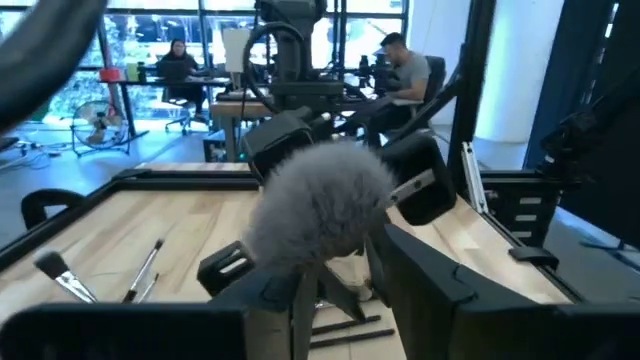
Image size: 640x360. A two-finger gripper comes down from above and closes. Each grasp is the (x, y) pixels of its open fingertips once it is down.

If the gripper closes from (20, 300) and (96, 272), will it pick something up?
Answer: Yes

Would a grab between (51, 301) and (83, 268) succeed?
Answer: Yes

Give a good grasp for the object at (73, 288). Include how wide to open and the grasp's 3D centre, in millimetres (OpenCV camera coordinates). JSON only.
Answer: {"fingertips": [[49, 298], [81, 271]], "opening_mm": 36, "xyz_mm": [-221, 87, 277]}

